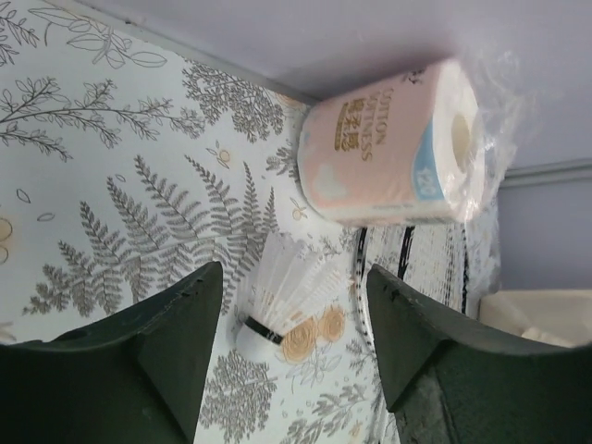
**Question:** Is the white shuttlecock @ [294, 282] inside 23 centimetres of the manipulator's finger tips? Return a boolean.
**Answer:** true

